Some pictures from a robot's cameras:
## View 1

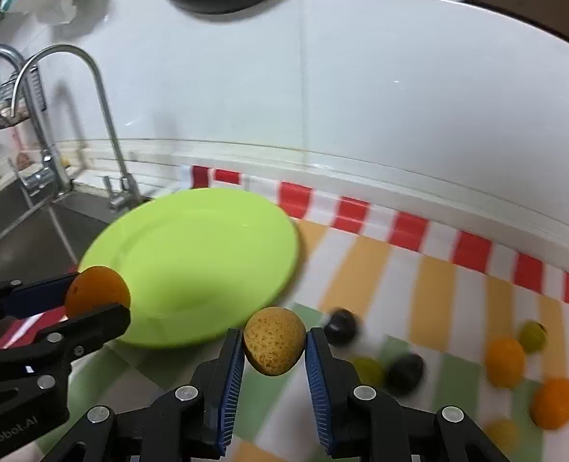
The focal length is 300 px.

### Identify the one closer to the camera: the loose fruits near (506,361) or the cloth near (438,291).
the loose fruits

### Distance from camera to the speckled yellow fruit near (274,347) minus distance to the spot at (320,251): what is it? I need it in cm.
-18 centimetres

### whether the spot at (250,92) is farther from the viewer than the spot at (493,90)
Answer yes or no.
yes

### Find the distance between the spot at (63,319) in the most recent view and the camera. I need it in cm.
22 centimetres

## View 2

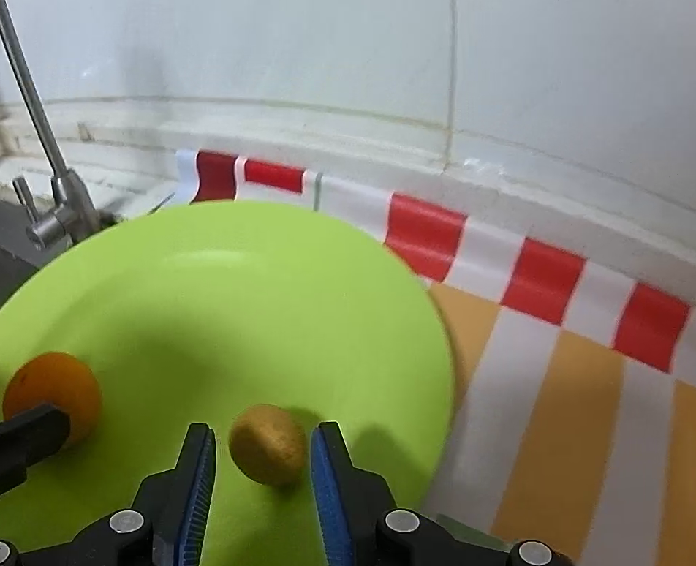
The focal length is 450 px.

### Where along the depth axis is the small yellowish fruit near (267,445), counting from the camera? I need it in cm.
13 centimetres

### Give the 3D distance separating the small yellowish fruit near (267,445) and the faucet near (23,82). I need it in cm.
24 centimetres

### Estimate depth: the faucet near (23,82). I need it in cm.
20 centimetres

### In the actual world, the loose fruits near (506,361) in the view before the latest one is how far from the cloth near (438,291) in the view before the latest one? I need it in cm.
10 centimetres

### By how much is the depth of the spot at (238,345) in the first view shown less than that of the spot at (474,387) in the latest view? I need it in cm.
8 centimetres

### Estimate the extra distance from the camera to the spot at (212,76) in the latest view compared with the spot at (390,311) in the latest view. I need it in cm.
8 centimetres

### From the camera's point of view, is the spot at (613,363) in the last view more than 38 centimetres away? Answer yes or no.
no

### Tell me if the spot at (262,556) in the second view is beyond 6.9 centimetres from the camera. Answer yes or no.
yes

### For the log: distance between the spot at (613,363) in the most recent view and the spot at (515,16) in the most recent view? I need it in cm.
16 centimetres

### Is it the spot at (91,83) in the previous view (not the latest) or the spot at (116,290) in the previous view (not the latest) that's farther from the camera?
the spot at (91,83) in the previous view (not the latest)

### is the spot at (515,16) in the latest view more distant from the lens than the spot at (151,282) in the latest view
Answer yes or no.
no

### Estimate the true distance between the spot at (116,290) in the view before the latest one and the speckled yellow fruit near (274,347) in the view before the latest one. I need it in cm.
9 centimetres

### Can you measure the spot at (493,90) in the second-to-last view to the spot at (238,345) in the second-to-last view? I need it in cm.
29 centimetres

